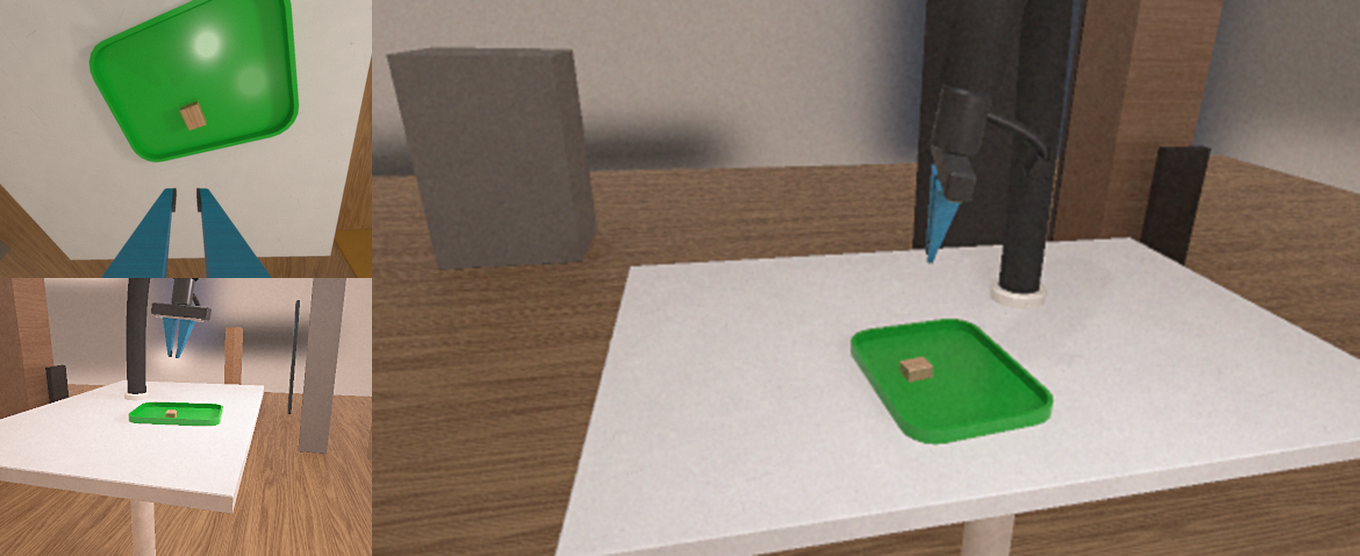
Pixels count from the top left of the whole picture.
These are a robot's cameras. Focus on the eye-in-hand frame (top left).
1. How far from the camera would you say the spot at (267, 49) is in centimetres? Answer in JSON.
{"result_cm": 22.6}
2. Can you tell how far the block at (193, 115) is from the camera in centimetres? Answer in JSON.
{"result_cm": 26.1}
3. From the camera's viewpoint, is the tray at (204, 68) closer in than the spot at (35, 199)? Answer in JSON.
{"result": true}
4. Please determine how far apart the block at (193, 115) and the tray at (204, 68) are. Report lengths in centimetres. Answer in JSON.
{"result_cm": 6.2}
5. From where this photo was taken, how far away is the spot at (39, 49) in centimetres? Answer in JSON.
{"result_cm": 25.9}
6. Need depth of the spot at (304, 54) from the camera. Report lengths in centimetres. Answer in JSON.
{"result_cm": 22.7}
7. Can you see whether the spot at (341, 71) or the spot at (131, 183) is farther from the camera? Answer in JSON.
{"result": "spot at (131, 183)"}
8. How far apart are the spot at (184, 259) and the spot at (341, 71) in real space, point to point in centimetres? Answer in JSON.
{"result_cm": 205.7}
